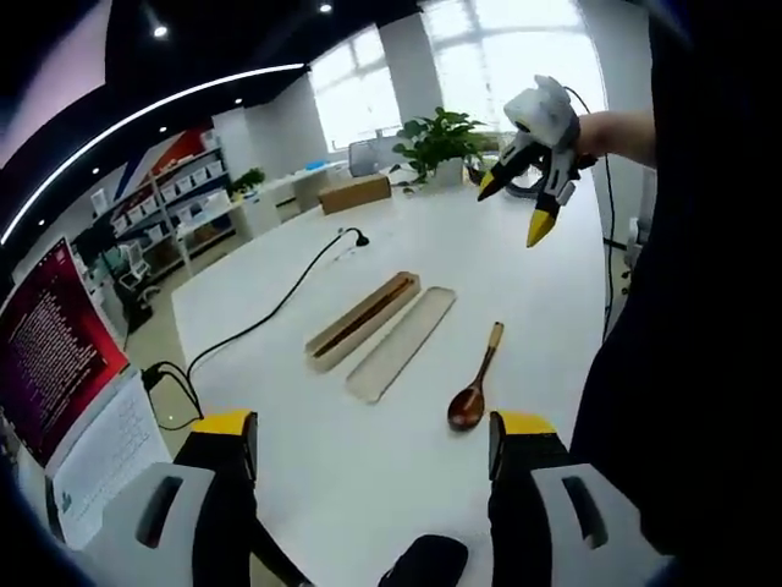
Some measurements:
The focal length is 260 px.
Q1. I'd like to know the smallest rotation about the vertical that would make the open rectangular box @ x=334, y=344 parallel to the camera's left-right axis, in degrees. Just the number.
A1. 47

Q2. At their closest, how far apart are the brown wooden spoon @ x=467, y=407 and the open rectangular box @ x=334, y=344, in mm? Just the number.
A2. 151

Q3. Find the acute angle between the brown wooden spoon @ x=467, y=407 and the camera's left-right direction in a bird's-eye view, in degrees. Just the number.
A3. 54

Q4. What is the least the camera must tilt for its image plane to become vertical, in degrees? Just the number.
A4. 35

